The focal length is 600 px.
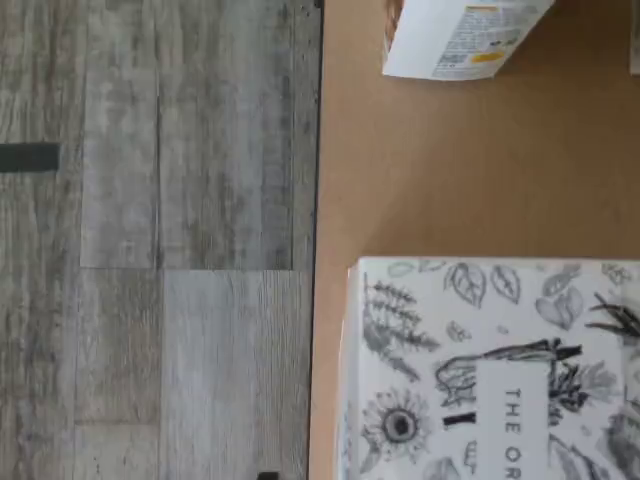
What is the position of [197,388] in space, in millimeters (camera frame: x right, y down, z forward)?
(-83, 86, 381)

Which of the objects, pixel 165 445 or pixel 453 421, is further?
pixel 165 445

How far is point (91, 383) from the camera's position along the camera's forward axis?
14.99 inches

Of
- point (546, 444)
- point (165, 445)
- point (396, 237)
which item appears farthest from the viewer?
point (165, 445)

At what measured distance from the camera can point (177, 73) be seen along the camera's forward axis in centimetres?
39.2

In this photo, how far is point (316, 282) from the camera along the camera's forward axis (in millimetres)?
312

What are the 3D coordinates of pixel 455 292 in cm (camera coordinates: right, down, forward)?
(2.7, 0.9, 12.8)

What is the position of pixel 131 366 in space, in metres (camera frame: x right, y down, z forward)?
(-0.124, 0.073, 0.381)

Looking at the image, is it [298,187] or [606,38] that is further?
[298,187]

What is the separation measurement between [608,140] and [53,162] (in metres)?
0.329

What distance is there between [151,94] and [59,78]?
0.060 metres

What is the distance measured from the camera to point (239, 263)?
0.385 metres

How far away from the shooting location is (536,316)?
0.126m

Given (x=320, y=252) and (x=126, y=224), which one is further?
(x=126, y=224)

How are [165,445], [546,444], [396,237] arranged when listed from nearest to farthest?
[546,444], [396,237], [165,445]

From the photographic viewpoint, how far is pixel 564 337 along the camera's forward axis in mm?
125

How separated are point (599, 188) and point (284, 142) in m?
0.188

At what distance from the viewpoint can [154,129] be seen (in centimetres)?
39.0

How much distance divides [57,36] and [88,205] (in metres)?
0.112

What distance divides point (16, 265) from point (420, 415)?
1.115ft

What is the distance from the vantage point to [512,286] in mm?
127

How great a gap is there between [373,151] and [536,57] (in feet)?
0.319

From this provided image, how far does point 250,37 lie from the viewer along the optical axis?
39.3 centimetres
